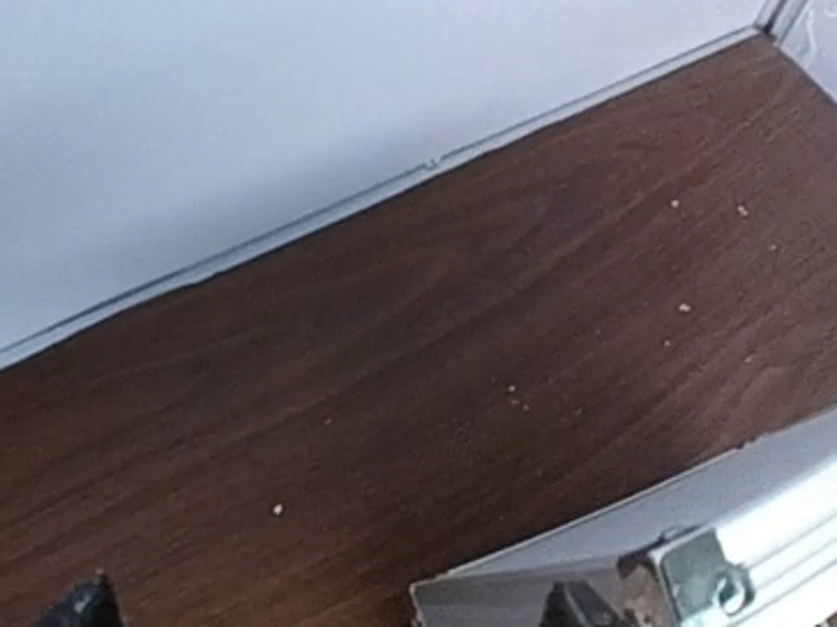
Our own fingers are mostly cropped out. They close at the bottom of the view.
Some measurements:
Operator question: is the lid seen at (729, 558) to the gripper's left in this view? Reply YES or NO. NO
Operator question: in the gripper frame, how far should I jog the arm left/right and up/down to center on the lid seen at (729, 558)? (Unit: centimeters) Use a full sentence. The sideways and vertical offset from the gripper's axis to the lid seen at (729, 558) is 7.9 centimeters right and 2.6 centimeters down.
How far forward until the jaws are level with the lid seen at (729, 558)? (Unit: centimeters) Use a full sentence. The forward offset of the lid seen at (729, 558) from the gripper's fingertips along the gripper's axis is 2.7 centimeters.
